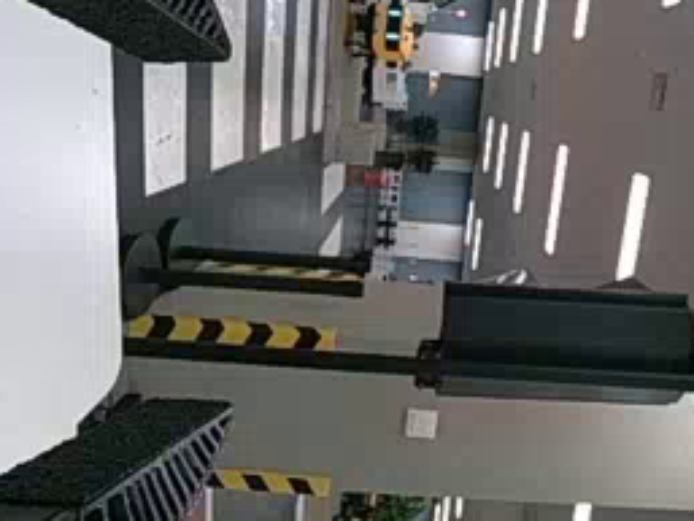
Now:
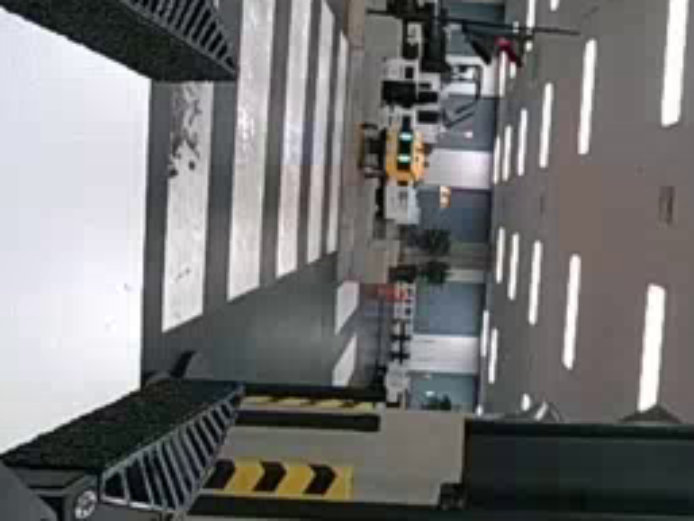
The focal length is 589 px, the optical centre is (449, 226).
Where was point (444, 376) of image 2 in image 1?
[428, 262]
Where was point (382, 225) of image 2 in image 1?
[369, 107]
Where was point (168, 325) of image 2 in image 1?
[151, 189]
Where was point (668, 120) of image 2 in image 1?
[669, 1]
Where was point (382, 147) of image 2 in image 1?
[370, 24]
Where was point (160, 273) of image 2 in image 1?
[140, 134]
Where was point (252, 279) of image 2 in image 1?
[236, 152]
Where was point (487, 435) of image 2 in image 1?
[466, 297]
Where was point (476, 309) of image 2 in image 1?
[462, 198]
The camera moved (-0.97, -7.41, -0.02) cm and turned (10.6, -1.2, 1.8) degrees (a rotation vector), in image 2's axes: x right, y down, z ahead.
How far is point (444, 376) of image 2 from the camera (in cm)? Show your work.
Same point in image 1: (428, 262)
Lens distortion: small
With the camera's turn undone = (428, 262) rotated by (-10.6, 1.2, -1.8) degrees = (443, 374)
Parallax in y = 374 - 376 = -2 px, too small to triangulate
Depth ~ 1227.0 cm
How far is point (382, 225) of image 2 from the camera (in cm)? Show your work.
Same point in image 1: (369, 107)
Lens distortion: small
With the camera's turn undone = (369, 107) rotated by (-10.6, 1.2, -1.8) degrees = (381, 220)
Parallax in y = 220 - 225 = -5 px, too small to triangulate
Depth ~ 996.8 cm
